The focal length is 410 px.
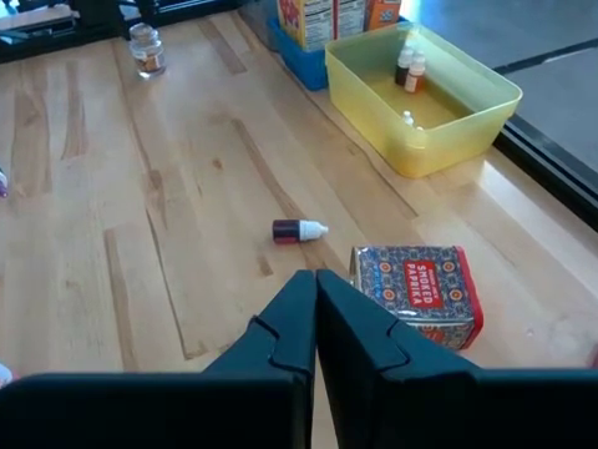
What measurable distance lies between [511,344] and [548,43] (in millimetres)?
2511

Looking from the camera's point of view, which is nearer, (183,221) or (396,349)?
(396,349)

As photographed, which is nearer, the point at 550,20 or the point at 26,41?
the point at 26,41

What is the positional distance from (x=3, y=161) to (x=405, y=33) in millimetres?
489

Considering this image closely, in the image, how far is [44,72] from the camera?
0.567 meters

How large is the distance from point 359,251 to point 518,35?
8.371ft

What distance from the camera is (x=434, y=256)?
29.7 centimetres

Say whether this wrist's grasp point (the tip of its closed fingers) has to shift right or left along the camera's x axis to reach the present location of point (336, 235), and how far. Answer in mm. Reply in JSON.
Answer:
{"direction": "right", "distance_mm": 28}

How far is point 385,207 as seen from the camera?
1.269 feet

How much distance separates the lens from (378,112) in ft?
1.304

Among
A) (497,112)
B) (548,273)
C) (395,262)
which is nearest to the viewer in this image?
(395,262)

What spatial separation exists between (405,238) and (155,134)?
0.307 metres

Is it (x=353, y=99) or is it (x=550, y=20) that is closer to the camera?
(x=353, y=99)

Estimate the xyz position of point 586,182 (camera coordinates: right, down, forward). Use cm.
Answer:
(25.9, -3.8, 37.4)

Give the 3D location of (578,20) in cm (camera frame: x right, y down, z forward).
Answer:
(160.3, -116.9, 237.1)

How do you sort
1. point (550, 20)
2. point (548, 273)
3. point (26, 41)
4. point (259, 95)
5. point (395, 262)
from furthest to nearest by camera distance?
point (550, 20), point (26, 41), point (259, 95), point (548, 273), point (395, 262)

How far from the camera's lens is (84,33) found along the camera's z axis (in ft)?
1.994

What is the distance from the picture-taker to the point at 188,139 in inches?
18.10

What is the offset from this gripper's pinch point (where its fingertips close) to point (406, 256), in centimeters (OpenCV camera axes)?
(7.2, 0.4, 18.9)

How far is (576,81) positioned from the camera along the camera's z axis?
1992mm

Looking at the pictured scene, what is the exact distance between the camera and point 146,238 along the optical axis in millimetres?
369

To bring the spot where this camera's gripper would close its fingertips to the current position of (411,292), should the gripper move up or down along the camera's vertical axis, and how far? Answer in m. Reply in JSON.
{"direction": "down", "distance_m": 0.027}

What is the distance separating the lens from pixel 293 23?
0.476 metres

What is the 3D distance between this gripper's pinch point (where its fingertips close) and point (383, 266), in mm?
191

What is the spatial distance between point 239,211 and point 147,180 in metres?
0.112

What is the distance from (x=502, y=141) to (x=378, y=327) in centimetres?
41.5

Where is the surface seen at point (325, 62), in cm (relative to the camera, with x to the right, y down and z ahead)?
(3.0, -18.2, 45.7)
